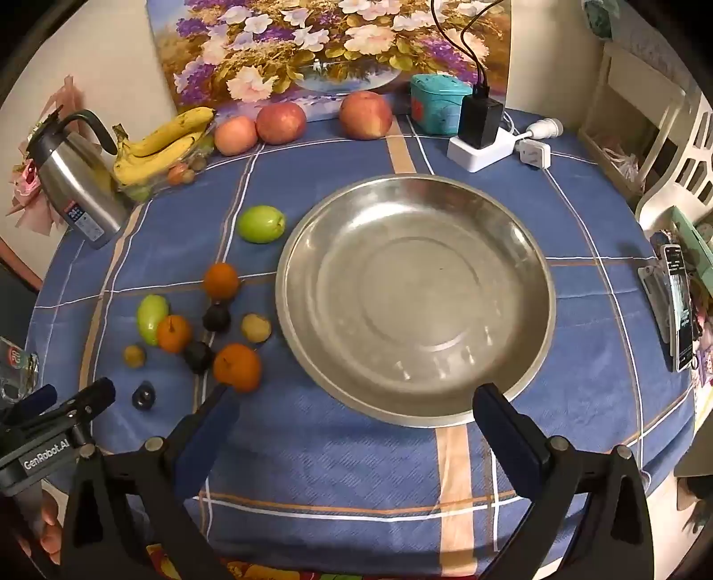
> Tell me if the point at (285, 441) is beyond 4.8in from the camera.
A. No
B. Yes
B
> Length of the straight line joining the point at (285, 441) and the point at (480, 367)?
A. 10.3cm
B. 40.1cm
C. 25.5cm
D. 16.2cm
D
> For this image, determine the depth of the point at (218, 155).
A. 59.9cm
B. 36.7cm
B
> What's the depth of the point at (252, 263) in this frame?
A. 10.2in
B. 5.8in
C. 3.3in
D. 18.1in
A
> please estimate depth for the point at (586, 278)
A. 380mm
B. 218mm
B
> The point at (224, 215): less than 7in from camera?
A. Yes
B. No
B
